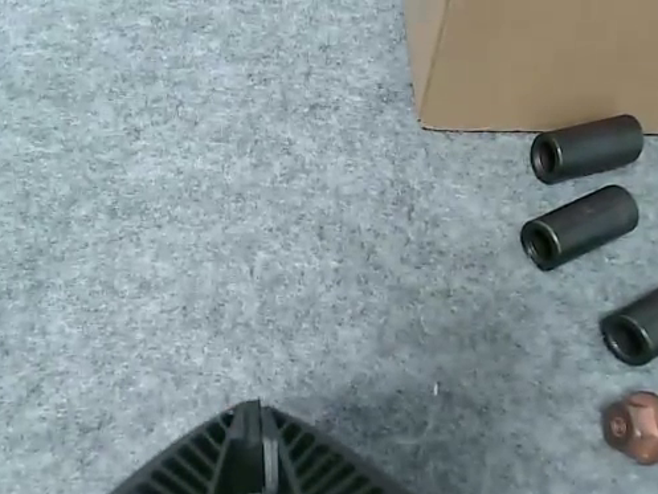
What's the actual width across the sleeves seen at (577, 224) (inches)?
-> 0.7 in.
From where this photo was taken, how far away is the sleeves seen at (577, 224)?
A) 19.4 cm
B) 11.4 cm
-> A) 19.4 cm
